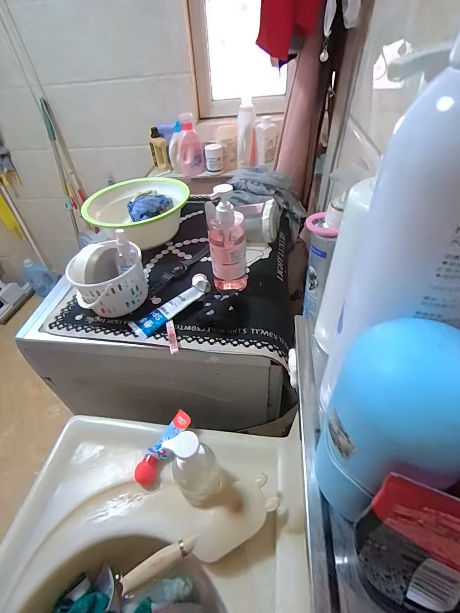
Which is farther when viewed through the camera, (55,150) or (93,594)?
(55,150)

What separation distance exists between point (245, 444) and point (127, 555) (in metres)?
0.259

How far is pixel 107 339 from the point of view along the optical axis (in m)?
0.525

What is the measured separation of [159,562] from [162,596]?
0.101 metres

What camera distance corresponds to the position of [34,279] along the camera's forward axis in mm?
2109

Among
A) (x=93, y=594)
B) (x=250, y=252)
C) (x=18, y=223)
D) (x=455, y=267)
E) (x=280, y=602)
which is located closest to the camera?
(x=455, y=267)

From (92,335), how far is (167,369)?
150mm

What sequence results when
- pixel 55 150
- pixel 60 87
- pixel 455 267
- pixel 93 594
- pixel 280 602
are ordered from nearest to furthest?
pixel 455 267, pixel 280 602, pixel 93 594, pixel 60 87, pixel 55 150

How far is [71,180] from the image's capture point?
1.842 m

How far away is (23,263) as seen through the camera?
2.046m

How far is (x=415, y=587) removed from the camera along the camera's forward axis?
0.140m

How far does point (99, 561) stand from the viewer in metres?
0.481

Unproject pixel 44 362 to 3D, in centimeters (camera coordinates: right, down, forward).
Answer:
(-38.4, 11.5, 59.2)

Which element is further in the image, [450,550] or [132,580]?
[132,580]

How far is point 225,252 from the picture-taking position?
52.0 cm

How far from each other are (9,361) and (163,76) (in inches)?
73.34

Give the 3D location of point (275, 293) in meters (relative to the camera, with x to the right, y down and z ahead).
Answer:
(0.090, -0.027, 0.595)

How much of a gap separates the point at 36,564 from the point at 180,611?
0.227m

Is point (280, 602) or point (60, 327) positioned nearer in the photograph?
point (280, 602)

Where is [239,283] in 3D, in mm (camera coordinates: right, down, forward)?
(18, -49, 592)

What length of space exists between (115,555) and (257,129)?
1569 millimetres

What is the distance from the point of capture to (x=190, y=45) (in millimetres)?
1370

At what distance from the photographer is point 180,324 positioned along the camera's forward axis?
0.536 metres
